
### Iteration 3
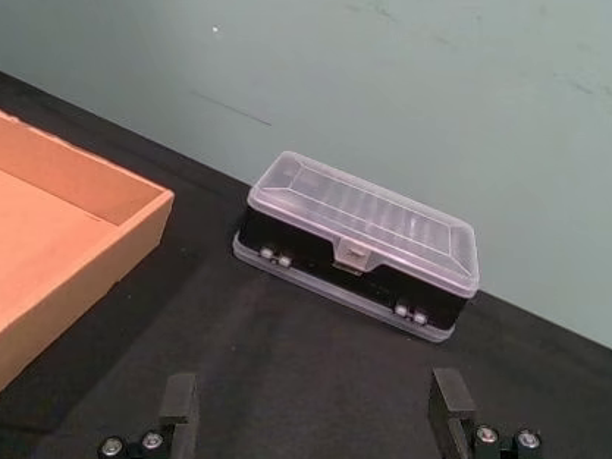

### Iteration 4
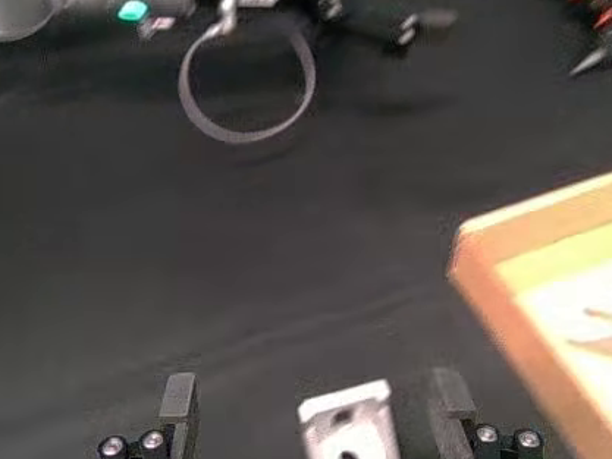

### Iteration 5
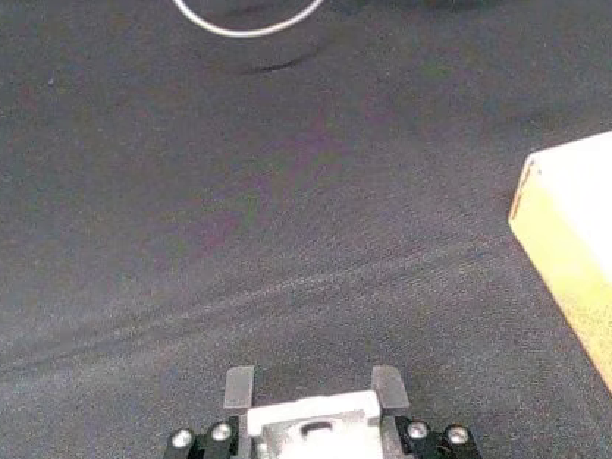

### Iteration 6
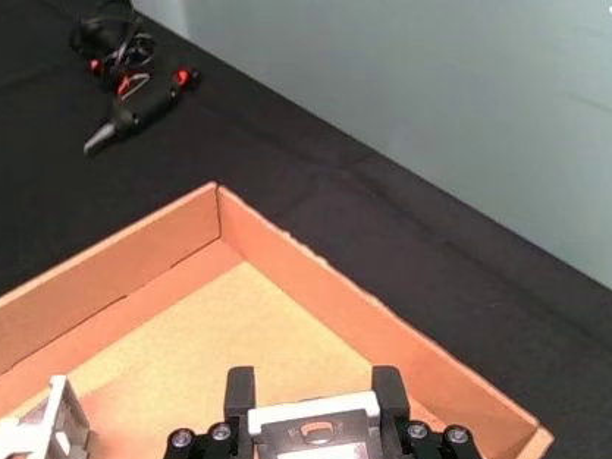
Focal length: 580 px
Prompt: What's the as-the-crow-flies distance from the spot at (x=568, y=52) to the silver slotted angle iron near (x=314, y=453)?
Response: about 20.6in

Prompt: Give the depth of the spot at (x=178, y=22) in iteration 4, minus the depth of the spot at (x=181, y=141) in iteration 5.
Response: 3.1in

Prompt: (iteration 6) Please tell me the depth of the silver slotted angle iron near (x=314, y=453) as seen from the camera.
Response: about 5.9in

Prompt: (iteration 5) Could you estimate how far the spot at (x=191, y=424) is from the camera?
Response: about 7.9in

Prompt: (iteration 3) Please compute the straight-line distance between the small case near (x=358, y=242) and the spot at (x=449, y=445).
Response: about 8.7in

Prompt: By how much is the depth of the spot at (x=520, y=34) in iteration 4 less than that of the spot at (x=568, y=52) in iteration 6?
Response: 2.8in

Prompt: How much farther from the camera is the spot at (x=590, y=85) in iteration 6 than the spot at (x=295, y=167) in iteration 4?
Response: 6.9in

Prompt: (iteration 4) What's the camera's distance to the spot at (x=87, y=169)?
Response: about 14.9in

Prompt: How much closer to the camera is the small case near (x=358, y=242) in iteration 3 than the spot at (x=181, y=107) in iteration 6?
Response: 3.0in

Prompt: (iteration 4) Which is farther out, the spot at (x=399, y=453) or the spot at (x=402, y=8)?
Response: the spot at (x=402, y=8)

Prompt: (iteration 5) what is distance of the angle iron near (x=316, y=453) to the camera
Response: about 5.8in

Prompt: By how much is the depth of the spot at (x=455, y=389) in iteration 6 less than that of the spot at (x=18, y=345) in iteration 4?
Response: 1.7in

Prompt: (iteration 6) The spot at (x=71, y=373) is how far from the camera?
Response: about 10.8in

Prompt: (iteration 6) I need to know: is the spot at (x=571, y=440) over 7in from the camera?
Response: yes

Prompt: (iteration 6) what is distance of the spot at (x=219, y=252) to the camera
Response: about 13.2in

